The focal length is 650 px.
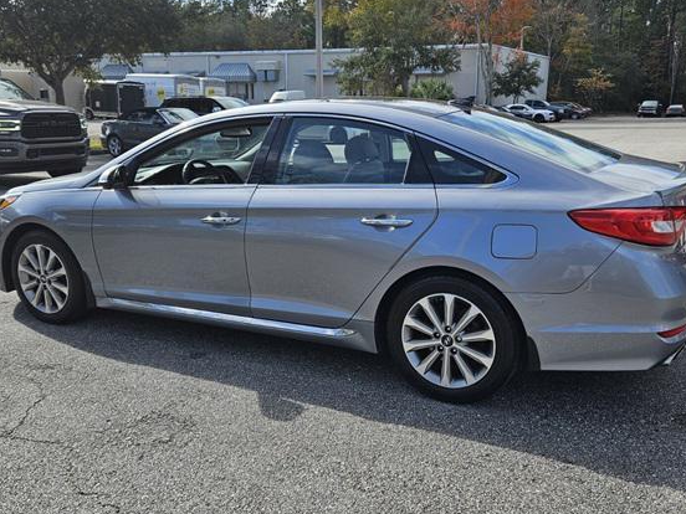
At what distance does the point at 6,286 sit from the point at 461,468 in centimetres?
374

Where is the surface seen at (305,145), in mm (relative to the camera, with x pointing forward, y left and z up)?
(3878, 226, 664)

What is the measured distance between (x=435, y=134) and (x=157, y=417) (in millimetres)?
2112

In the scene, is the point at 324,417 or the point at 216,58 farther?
the point at 216,58

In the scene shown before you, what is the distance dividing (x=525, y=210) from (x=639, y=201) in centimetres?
52

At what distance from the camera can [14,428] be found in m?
3.35

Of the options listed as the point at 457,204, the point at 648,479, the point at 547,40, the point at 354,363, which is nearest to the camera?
the point at 648,479

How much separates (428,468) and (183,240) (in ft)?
6.85

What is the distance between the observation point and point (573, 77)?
68860mm

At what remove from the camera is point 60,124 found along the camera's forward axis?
476 inches

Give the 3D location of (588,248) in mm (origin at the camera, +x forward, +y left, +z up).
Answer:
(3058, -1161, 38)

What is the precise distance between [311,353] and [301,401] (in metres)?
0.67

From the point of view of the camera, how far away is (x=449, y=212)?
3.32 m

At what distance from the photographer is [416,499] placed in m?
2.71

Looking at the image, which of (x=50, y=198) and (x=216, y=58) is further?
(x=216, y=58)

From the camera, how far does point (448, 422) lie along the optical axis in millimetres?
3317

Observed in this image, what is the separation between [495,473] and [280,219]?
70.7 inches

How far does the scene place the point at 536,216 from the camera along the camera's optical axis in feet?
10.3

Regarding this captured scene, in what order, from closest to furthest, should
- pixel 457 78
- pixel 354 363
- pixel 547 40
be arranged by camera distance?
pixel 354 363 → pixel 457 78 → pixel 547 40

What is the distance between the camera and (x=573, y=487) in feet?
9.08

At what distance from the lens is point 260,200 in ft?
12.6

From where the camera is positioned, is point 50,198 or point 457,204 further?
point 50,198

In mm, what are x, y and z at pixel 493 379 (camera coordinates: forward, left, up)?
(3361, -782, -634)
